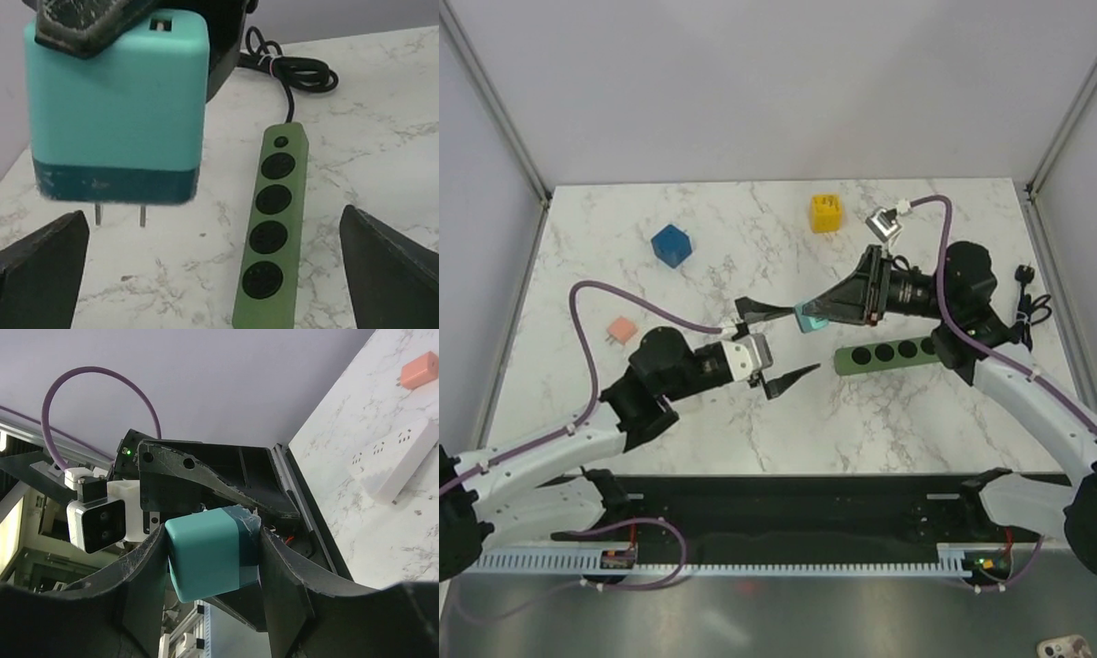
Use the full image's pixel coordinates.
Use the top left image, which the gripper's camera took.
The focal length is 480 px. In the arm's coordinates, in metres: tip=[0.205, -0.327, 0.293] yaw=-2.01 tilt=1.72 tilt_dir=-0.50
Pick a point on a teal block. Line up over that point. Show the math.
Teal block: at (119, 106)
Spot straight below the gripper: (212, 222)
Offset right in the image ≈ 0.003 m
Offset up in the image ≈ -0.013 m, ignoring height (the point only appears above the landing spot because of the viewpoint)
Image right, in the arm's axes = (cos(yaw), sin(yaw)) = (cos(-2.01), sin(-2.01)) = (-0.425, -0.905)
Image up, in the arm's axes = (-sin(yaw), cos(yaw)) = (0.905, -0.425)
Move = offset right × image right + offset up × image up = 0.003 × (-0.425, -0.905) + (-0.013) × (0.905, -0.425) = (-0.013, 0.003) m
New position = tip + move = (0.205, -0.327) + (-0.013, 0.003) = (0.192, -0.324) m
Distance to move = √((-0.013)² + 0.003²) = 0.013 m
Lined up already (within 0.02 m)? 0.013 < 0.02, so yes
